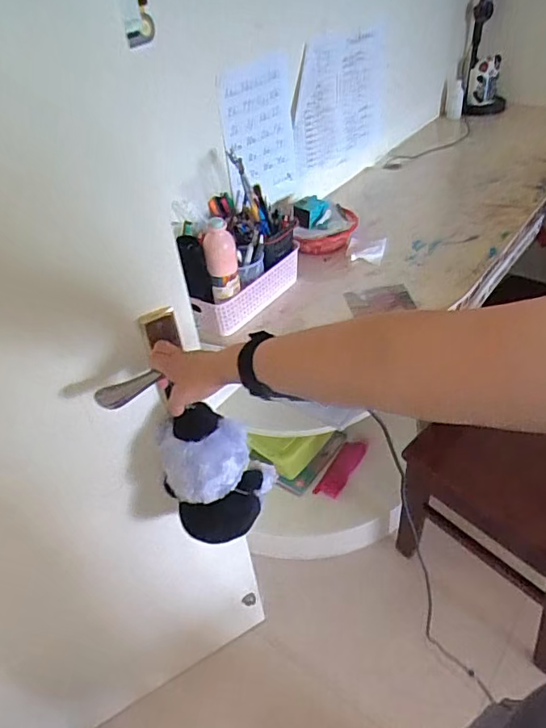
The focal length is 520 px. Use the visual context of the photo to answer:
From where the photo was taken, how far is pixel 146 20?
72.3 centimetres

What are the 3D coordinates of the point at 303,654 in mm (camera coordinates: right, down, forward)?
(75, 724, 1294)

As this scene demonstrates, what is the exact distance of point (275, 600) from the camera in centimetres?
137.2

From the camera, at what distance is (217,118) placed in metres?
0.903

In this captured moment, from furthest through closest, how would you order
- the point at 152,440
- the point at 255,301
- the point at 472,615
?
the point at 472,615 > the point at 255,301 > the point at 152,440

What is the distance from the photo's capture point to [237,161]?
96.4cm

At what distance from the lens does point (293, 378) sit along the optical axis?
48.5 centimetres

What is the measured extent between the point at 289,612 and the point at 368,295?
0.857 metres

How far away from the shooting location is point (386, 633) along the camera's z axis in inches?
51.97

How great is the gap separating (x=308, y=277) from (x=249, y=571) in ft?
2.179

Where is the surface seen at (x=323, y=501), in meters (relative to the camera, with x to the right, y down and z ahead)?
(0.138, 0.377, 1.424)

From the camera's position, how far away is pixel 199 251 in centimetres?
86.6

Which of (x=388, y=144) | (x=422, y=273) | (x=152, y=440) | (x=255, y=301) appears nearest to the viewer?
(x=152, y=440)

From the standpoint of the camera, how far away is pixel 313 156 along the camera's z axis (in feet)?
4.255

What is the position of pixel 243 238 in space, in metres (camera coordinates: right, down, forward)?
(-0.056, -0.240, 0.994)

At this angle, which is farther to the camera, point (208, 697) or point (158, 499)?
point (208, 697)

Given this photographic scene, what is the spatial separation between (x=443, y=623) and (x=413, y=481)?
1.196 ft

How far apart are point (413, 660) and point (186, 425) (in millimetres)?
944

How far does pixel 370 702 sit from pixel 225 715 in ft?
1.106

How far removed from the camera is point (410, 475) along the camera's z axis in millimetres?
1245

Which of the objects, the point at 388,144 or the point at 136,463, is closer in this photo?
the point at 136,463

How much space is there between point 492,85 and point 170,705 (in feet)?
7.060

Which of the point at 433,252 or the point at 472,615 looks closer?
the point at 433,252
